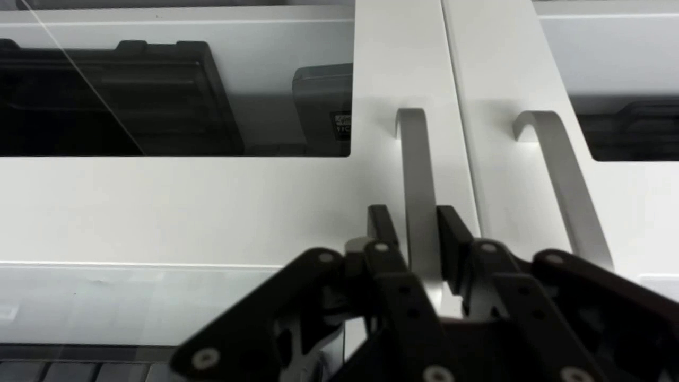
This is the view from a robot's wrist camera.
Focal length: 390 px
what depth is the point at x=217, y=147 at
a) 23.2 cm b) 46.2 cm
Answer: b
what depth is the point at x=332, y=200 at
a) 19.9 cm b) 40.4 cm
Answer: a
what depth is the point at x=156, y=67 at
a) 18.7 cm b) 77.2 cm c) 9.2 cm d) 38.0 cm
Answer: d
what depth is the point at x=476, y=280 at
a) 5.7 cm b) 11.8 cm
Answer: b
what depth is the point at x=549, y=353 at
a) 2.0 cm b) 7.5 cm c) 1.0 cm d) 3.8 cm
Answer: b
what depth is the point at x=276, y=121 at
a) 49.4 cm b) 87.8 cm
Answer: a
